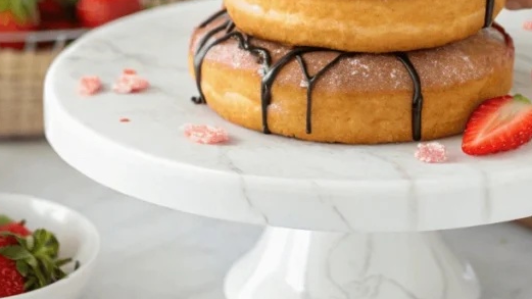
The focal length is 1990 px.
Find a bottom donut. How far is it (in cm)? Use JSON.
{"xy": [346, 85], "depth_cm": 89.0}
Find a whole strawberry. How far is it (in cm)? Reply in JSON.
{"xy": [9, 266], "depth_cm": 88.8}
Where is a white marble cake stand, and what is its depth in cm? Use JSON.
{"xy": [342, 195], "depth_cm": 83.9}
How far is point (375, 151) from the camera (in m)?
0.89
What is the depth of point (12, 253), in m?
0.89
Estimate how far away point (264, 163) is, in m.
0.86
